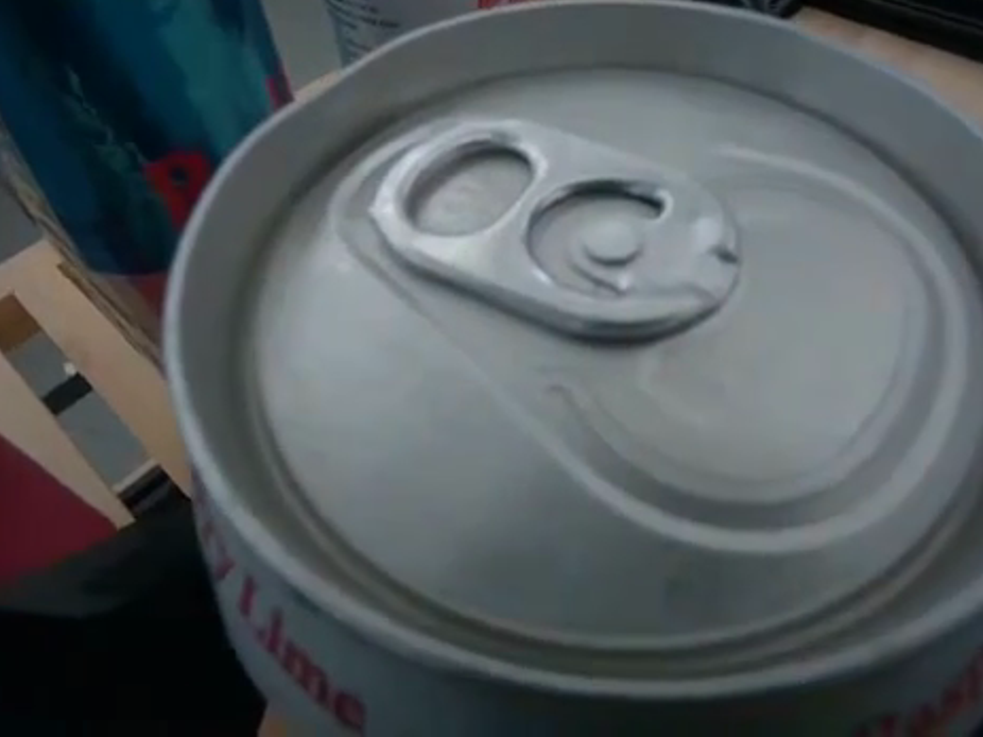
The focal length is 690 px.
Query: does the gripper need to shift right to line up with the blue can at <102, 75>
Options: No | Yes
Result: No
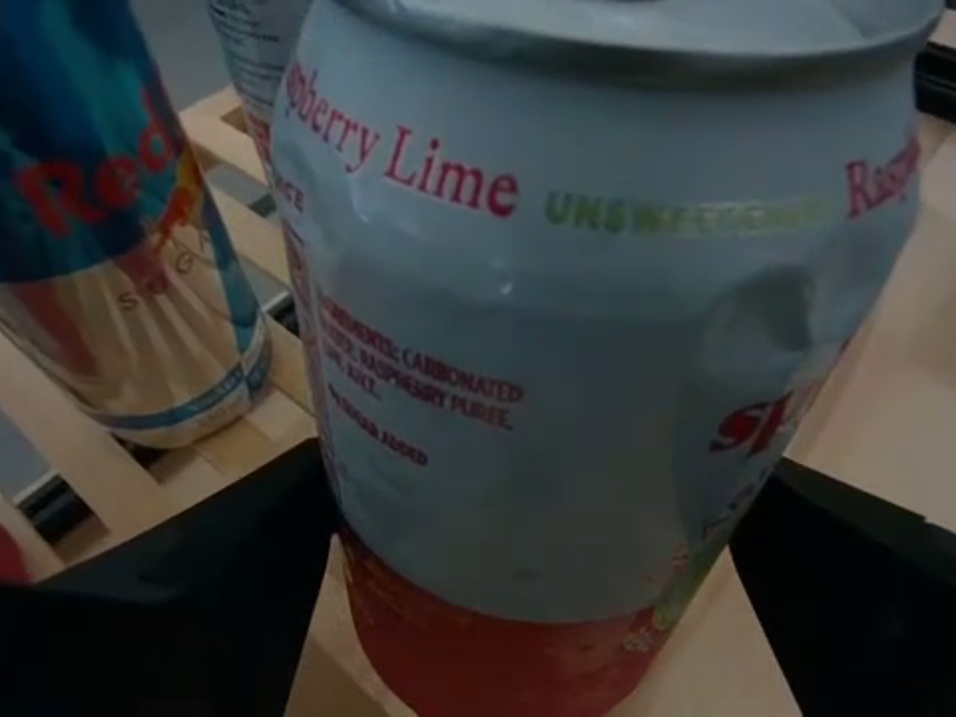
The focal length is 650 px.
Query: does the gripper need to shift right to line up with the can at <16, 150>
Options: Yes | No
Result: No
